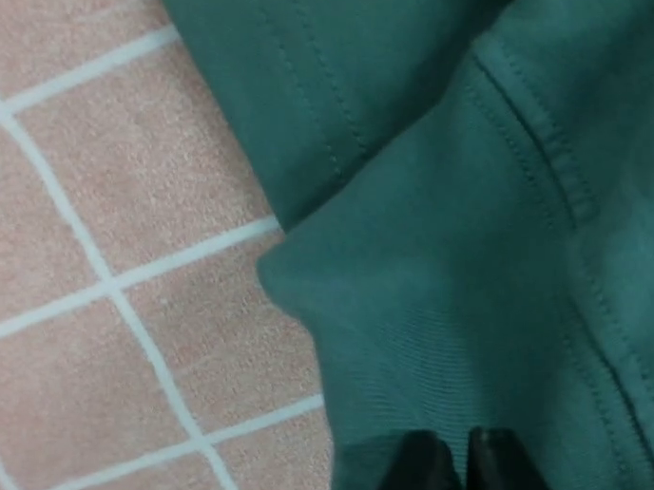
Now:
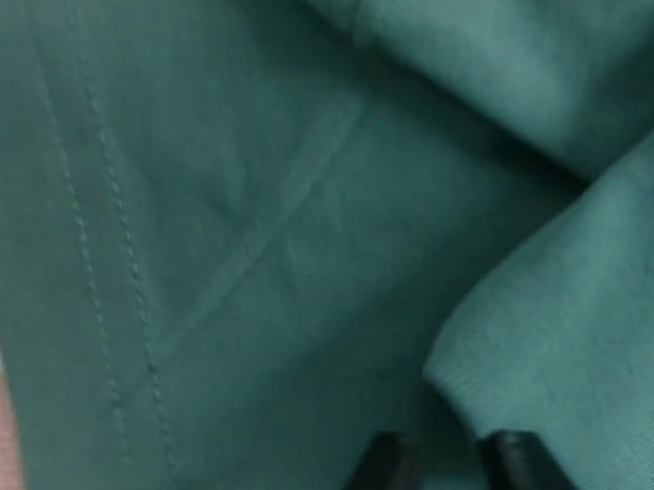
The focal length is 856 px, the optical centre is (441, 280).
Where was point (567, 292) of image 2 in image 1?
out of view
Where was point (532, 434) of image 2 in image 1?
on the gripper
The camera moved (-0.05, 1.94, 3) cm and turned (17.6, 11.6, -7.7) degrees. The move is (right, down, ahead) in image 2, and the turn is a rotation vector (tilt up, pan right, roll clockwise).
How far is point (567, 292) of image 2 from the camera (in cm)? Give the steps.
Match in image 1: out of view, so can't triangulate
Estimated depth ≈ 11.8 cm
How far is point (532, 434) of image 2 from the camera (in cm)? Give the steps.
Match in image 1: it moves with the camera, so can't triangulate
Estimated depth ≈ 11.7 cm
